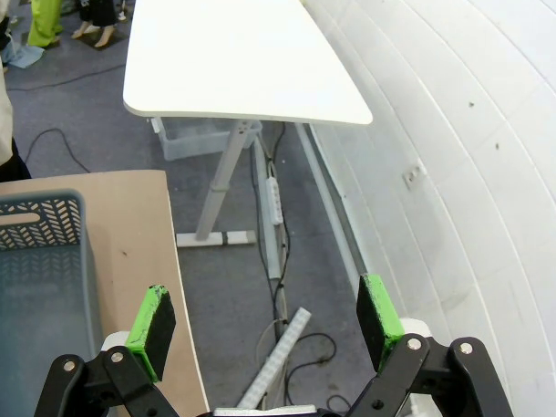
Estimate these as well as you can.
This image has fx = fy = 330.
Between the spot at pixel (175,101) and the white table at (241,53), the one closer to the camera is the spot at pixel (175,101).
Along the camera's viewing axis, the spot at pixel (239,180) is 1699 millimetres out.
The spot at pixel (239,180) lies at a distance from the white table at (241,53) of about 966 millimetres.
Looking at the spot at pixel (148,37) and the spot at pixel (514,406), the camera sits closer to the spot at pixel (148,37).
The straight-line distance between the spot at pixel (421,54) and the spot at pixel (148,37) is 1033 millimetres.
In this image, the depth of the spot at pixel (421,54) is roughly 1160 millimetres.
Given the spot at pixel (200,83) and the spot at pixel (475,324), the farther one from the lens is the spot at pixel (475,324).
